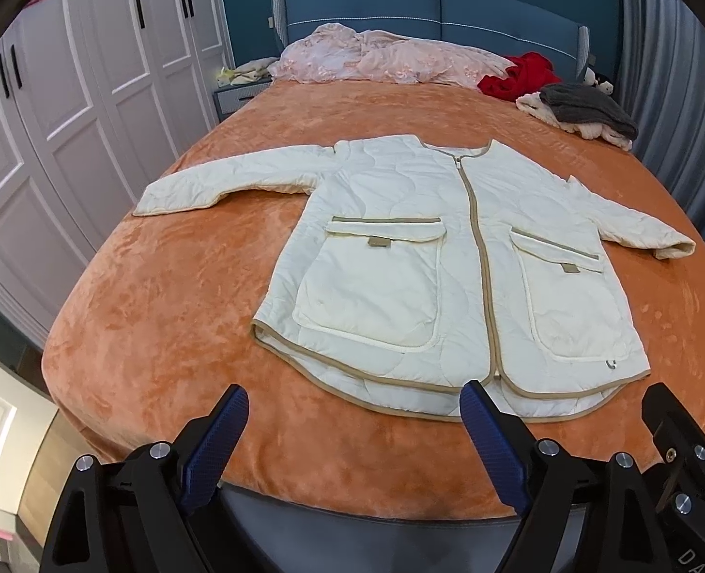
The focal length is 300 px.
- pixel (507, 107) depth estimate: 93 centimeters
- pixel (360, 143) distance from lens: 58 centimeters
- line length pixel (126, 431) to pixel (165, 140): 157 centimeters
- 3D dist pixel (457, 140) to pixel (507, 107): 57 centimeters
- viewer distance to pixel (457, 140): 66 centimeters
